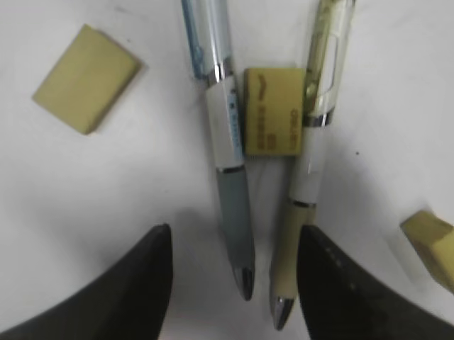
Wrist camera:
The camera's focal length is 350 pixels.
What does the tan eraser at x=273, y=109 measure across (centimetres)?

About 2.3cm, judging by the image.

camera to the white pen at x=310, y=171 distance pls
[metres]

Looks like 0.144m.

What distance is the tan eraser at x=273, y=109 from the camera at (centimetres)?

Roughly 13.6cm.

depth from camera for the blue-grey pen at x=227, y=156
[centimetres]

The camera is 13.7cm from the blue-grey pen at x=227, y=156.

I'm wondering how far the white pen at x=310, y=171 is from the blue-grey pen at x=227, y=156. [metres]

They're about 0.035m apart.

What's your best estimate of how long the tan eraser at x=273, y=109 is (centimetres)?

I make the tan eraser at x=273, y=109 about 3.4cm.

